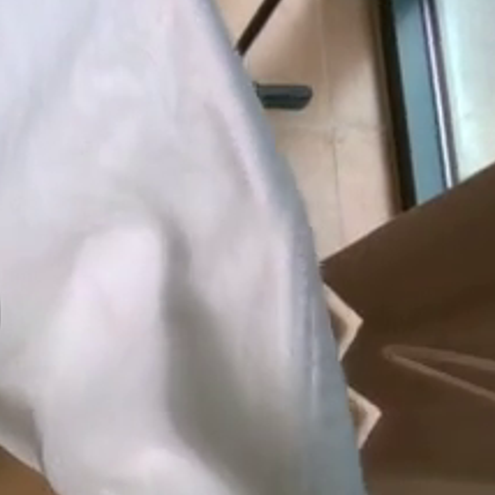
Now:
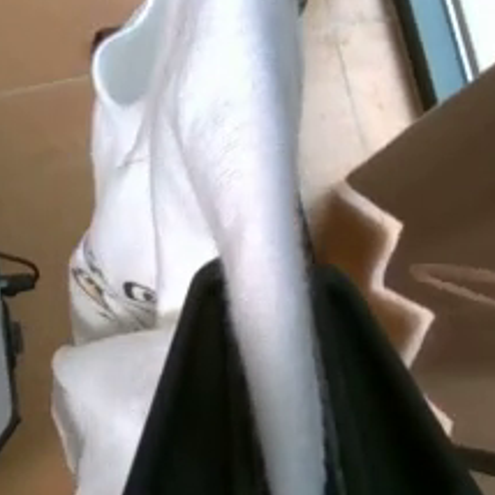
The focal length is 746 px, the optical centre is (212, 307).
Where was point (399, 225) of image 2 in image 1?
[358, 320]
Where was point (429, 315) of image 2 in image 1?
[376, 411]
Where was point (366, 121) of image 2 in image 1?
[348, 217]
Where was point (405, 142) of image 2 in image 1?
[386, 236]
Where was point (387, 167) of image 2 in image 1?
[363, 259]
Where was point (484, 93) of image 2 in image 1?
[468, 199]
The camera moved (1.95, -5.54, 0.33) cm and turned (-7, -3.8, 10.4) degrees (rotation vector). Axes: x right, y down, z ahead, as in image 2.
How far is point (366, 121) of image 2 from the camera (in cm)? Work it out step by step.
Same point in image 1: (348, 217)
Lens distortion: small
With the camera's turn undone = (348, 217) rotated by (7, 3.8, -10.4) degrees = (376, 92)
Disparity in y = 92 - 121 = -29 px
Pixels from centre = 92 - 307 = -215 px
Depth = (focal length × move down - pixels from centre × move ahead) / disparity = (746 × (-5.54) - (-215) × 0.33) / (-29) = (-4132.84 - (-70.95)) / (-29) = -4061.89 / (-29) = 140.1 cm
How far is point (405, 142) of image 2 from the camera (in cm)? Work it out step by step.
Same point in image 1: (386, 236)
Lens distortion: small
With the camera's turn undone = (386, 236) rotated by (7, 3.8, -10.4) degrees = (418, 104)
Disparity in y = 104 - 142 = -38 px
Pixels from centre = 104 - 307 = -203 px
Depth = (focal length × move down - pixels from centre × move ahead) / disparity = (746 × (-5.54) - (-203) × 0.33) / (-38) = (-4132.84 - (-66.99)) / (-38) = -4065.85 / (-38) = 107.0 cm
